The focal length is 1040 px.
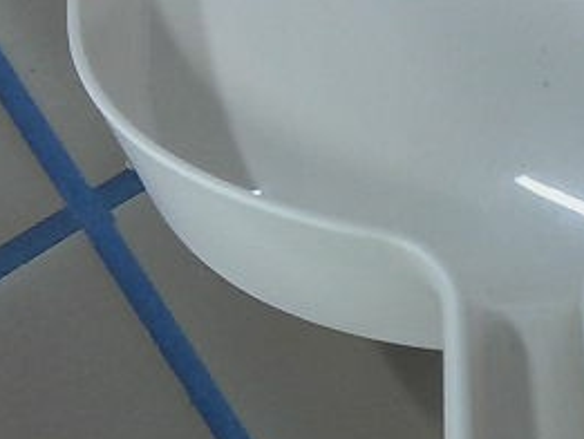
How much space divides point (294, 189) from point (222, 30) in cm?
5.4

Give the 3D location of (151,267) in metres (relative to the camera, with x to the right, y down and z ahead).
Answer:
(-0.049, 0.018, 0.382)

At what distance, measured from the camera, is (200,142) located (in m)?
0.299

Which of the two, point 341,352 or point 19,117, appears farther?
point 19,117

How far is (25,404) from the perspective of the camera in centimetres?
37.4

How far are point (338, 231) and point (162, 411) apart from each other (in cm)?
19.0

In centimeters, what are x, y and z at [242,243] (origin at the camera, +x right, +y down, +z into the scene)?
(-1.0, 0.5, 22.6)

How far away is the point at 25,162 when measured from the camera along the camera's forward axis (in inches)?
15.50

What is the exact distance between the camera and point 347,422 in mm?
363

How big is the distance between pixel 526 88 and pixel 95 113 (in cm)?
16.7

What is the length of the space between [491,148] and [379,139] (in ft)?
0.105

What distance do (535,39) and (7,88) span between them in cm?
19.5

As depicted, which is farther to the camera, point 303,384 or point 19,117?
point 19,117

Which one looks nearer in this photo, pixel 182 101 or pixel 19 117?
pixel 182 101

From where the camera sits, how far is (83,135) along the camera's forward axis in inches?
15.52

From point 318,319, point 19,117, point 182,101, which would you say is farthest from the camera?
point 19,117

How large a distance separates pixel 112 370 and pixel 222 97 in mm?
118

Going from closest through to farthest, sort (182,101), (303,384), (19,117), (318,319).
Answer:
(318,319) → (182,101) → (303,384) → (19,117)

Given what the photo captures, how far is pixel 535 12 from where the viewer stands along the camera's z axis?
0.312m

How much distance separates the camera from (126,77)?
0.293m

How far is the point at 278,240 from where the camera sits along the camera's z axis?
21.5 cm

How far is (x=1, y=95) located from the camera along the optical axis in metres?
0.400

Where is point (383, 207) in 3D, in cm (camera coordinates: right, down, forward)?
(2.6, -0.4, 29.4)
